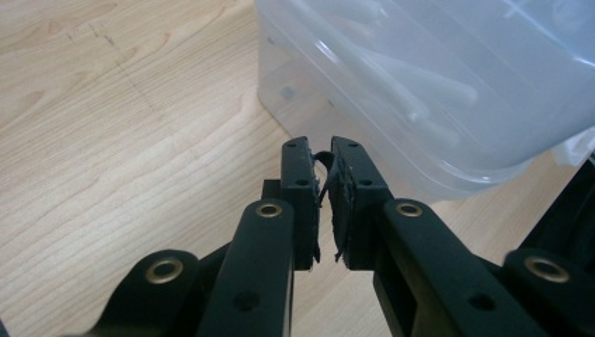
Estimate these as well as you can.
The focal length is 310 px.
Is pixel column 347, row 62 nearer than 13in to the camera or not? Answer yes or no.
yes
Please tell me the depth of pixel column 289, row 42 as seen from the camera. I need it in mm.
178mm
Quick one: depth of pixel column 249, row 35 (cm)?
30.2cm
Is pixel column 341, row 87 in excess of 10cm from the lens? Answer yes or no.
yes
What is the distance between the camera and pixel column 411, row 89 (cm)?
14.8cm
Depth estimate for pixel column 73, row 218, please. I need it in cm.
21.8cm
